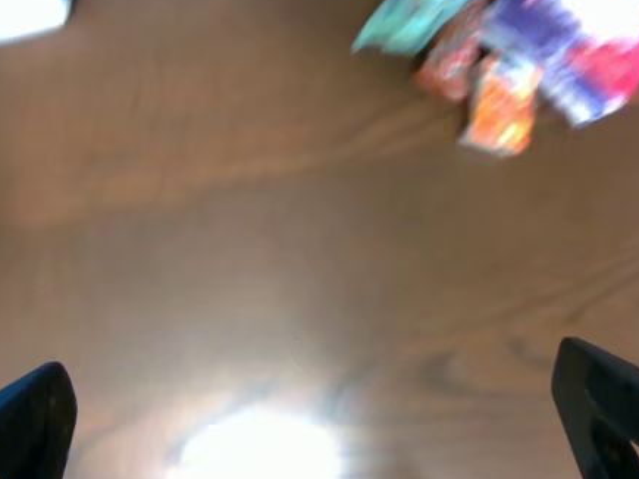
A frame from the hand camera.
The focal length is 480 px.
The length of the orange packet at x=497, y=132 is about 8.4 cm.
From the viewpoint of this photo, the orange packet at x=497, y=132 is 40.1 cm away.
